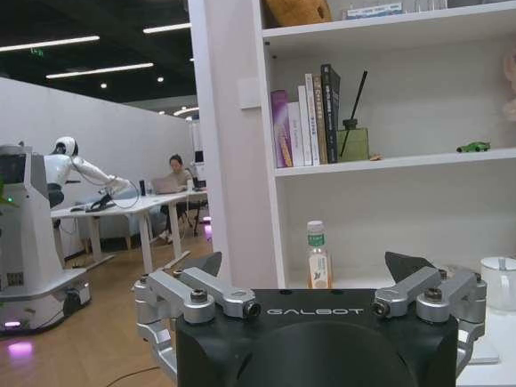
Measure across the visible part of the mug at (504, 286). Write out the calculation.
True span ≈ 11.7 cm
Edges: (501, 257), (508, 310)
Span in the image = sqrt((508 - 501)^2 + (310 - 257)^2) = 53 px
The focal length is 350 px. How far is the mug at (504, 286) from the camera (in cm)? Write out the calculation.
Depth = focal length * true span / span in the image = 350 * 11.7 / 53 = 77.3 cm
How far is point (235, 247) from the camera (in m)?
1.174
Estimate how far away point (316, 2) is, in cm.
89.2
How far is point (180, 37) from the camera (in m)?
6.401
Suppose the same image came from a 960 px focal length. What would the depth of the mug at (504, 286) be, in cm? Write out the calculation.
Depth = focal length * true span / span in the image = 960 * 11.7 / 53 = 211.9 cm
